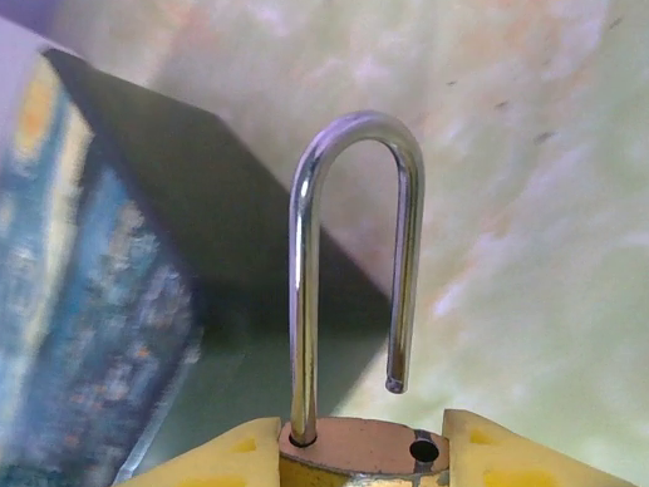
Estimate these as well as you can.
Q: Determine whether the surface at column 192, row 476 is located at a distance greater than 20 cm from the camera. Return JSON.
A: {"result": false}
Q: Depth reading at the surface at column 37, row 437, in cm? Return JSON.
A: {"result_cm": 17.2}
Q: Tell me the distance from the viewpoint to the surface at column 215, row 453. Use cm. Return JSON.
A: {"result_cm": 7.8}
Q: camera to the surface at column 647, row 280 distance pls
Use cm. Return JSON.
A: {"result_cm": 12.5}
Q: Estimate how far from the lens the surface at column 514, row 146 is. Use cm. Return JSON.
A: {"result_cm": 15.5}
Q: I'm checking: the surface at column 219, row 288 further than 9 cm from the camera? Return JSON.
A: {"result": true}
